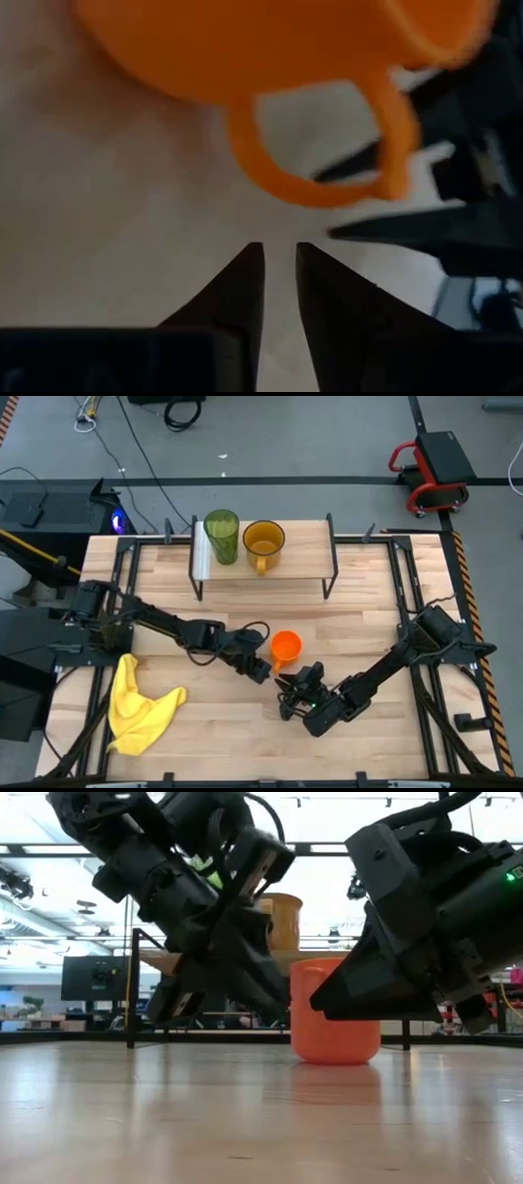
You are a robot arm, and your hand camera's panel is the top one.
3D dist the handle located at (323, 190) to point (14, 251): 9 cm
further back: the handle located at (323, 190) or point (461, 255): point (461, 255)
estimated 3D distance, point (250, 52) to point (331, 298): 6 cm
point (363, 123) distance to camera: 23 cm
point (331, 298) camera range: 7 cm
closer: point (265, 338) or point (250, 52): point (250, 52)
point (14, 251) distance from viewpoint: 10 cm
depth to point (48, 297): 10 cm
